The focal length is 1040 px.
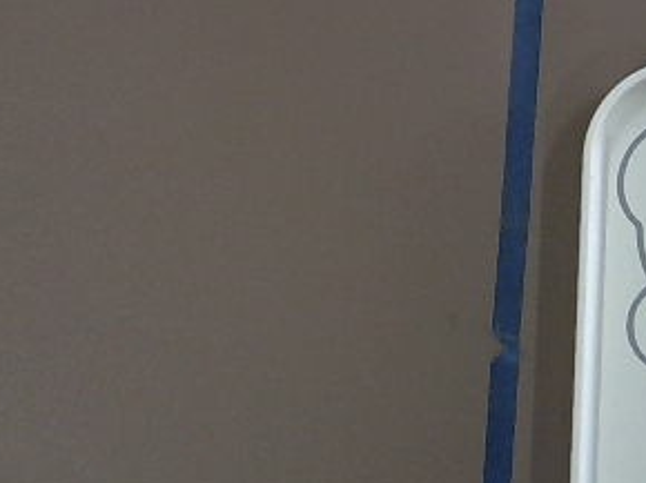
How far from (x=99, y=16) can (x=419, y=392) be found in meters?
0.170

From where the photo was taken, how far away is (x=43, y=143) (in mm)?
363

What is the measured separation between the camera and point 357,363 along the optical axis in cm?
36.5

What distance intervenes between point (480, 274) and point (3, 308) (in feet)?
0.535

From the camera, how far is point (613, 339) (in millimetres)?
359

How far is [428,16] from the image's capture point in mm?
353

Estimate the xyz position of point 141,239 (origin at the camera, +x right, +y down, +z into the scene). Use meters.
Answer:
(-0.062, -0.001, 0.365)

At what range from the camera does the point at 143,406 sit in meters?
0.370

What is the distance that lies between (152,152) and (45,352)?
0.077m

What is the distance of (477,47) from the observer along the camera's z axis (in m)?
0.354

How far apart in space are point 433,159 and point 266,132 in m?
0.058

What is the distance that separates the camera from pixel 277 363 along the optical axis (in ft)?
1.202

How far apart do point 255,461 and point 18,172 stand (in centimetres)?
12.8

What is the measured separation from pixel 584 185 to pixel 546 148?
0.065 ft

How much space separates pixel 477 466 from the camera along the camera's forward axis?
0.366 m

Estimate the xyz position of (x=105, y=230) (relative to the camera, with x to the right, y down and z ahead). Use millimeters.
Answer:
(-74, -4, 365)

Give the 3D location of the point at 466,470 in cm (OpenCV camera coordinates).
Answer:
(5.0, 8.0, 36.7)

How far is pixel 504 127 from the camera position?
356mm
